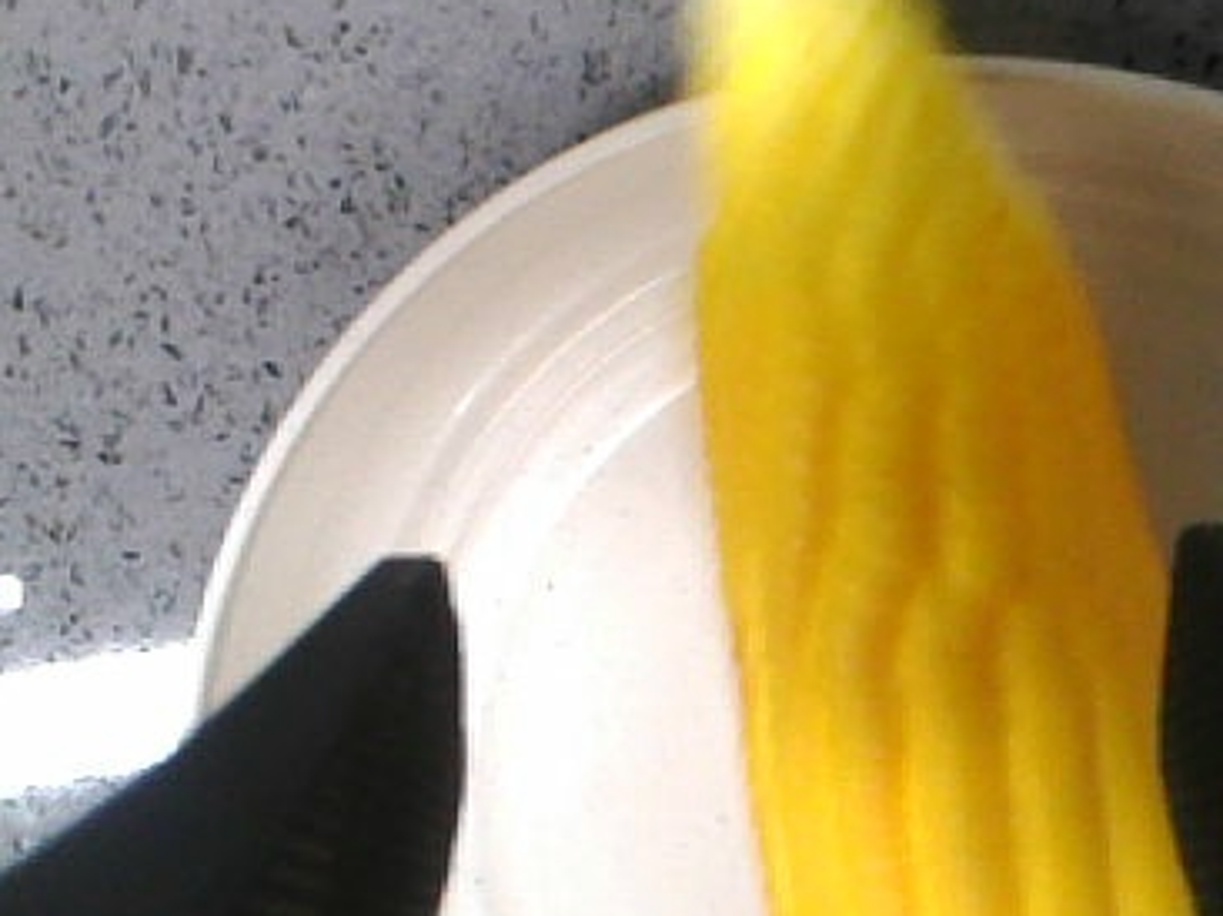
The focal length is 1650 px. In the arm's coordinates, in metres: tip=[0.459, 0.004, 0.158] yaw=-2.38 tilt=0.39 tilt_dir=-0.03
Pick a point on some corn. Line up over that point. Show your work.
Corn: pixel (940, 563)
Spot straight below the gripper: (910, 516)
Error right in the picture: about 0.003 m
Error up in the picture: about -0.004 m
Picture right, in the arm's axes = (cos(yaw), sin(yaw)) = (cos(-2.38), sin(-2.38)) = (-0.724, -0.690)
Picture up, in the arm's axes = (-sin(yaw), cos(yaw)) = (0.690, -0.724)
Move = error right * picture right + error up * picture up = 0.003 * (-0.724, -0.690) + (-0.004) * (0.690, -0.724) = (-0.005, 0.001) m
Target = tip + move = (0.459, 0.004) + (-0.005, 0.001) = (0.454, 0.005) m
Length of the move = sqrt((-0.005)^2 + 0.001^2) = 0.005 m
Lined up to begin with (within 0.02 m)? 0.005 < 0.02, so yes
